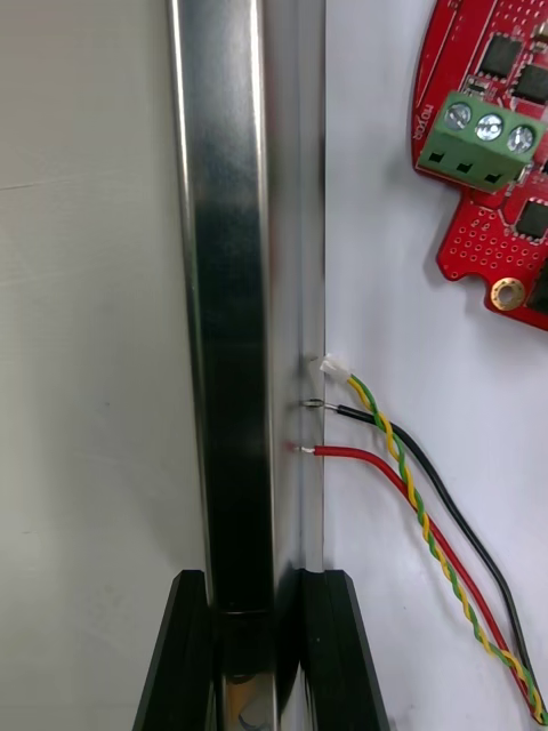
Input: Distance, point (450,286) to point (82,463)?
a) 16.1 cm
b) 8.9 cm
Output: b) 8.9 cm
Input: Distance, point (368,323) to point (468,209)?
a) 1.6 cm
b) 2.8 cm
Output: b) 2.8 cm
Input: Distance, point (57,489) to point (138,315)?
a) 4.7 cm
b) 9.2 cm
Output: a) 4.7 cm
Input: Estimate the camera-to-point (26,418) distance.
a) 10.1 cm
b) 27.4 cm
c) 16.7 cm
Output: a) 10.1 cm
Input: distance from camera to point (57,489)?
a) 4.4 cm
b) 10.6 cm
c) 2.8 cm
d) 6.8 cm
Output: b) 10.6 cm
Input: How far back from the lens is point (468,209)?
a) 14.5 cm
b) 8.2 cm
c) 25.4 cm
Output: b) 8.2 cm
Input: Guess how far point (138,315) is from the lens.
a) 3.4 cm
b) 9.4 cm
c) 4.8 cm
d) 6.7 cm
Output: b) 9.4 cm
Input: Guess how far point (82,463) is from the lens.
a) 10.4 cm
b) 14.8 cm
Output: a) 10.4 cm
